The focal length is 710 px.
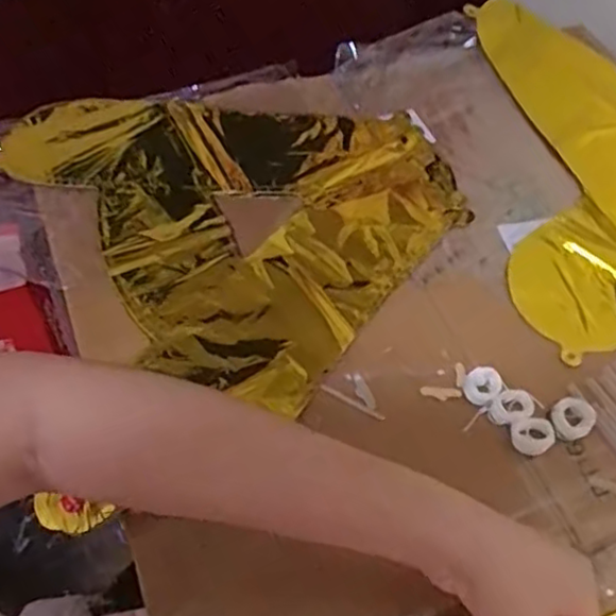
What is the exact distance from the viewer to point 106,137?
0.619 m

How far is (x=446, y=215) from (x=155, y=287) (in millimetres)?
237

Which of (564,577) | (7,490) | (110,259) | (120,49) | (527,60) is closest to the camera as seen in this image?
(7,490)

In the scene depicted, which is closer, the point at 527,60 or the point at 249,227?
the point at 249,227

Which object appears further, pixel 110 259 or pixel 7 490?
pixel 110 259

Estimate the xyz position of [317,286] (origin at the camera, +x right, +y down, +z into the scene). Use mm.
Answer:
(7, -16, 520)

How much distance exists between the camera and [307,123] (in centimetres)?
63.4

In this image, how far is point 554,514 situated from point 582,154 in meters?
0.366

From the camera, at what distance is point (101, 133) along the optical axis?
620 mm

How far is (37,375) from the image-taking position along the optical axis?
305mm

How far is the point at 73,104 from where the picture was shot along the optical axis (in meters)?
0.643

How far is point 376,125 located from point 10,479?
44.0 cm

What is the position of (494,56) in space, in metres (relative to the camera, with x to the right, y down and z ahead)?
(0.184, -0.247, 0.696)

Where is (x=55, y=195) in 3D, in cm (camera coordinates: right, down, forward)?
(-20.2, -9.0, 57.2)

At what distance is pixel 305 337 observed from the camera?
0.492 meters

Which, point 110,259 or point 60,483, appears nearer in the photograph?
point 60,483

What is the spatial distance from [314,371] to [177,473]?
0.600 ft

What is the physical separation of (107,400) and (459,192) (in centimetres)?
38.0

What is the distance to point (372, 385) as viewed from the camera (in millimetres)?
480

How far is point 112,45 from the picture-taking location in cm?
92.7

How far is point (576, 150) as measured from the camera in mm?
659

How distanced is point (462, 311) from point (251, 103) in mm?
279

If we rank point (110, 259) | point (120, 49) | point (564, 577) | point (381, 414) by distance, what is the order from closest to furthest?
1. point (564, 577)
2. point (381, 414)
3. point (110, 259)
4. point (120, 49)
